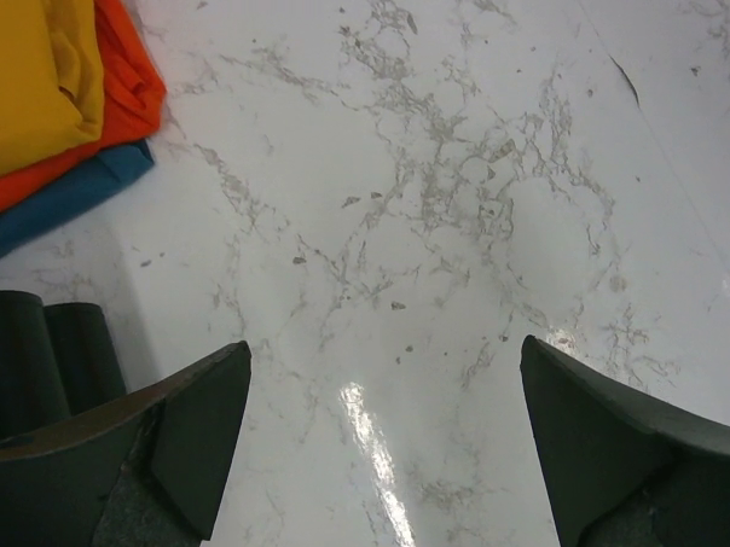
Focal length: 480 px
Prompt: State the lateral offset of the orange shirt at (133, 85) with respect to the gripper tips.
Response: Left 20.2 cm

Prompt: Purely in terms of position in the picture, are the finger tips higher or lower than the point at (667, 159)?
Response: Lower

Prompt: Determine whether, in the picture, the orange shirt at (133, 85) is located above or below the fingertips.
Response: Above

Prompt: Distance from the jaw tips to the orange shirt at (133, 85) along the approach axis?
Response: Roughly 28.6 cm

